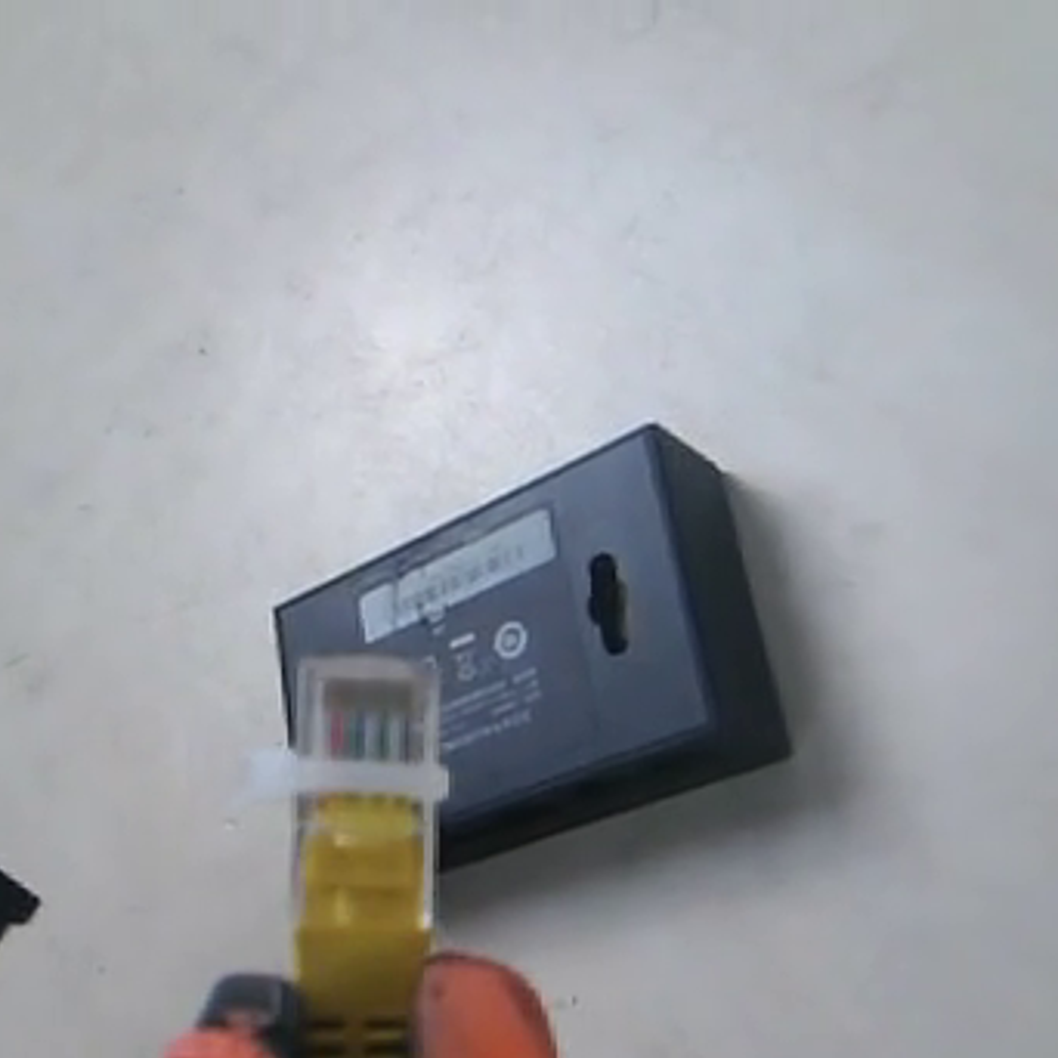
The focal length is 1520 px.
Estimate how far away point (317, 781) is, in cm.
12.8
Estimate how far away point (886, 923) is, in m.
0.220
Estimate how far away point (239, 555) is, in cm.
33.0
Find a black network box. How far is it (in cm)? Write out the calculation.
Location: (549, 635)
Opposite edges: (474, 508), (579, 825)
Span in pixels = sqrt((579 - 474)^2 + (825 - 508)^2) = 334 px
True span: about 5.5 cm
Distance = focal length * true span / span in pixels = 1520 * 5.5 / 334 = 25.0 cm
